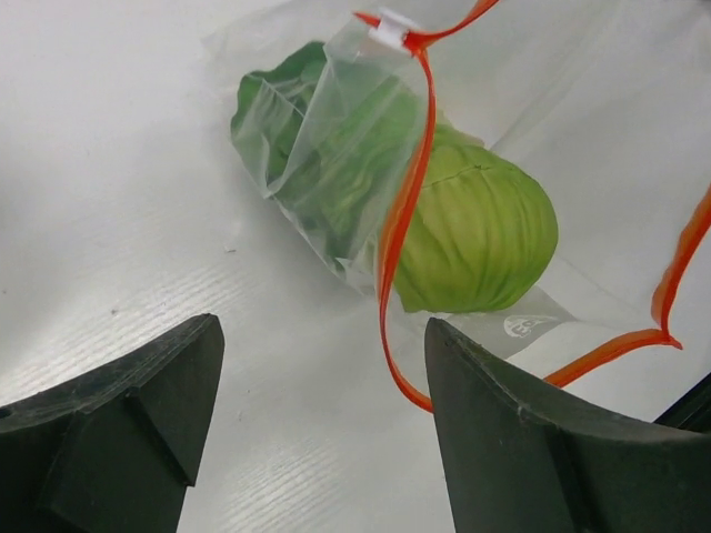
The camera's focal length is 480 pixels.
If I'm looking through this camera, how far away is the point at x=198, y=172 (centimetres)? Depth: 35.9 centimetres.
If I'm looking through this camera, how far away is the point at x=342, y=122 (centimetres)? Depth: 25.1 centimetres.
If I'm looking through this camera, how far away is the point at x=214, y=297 (centimetres)? Depth: 34.6 centimetres.
If I'm looking through this camera, how far away is the point at x=1, y=315 (centimetres)? Depth: 30.4 centimetres.
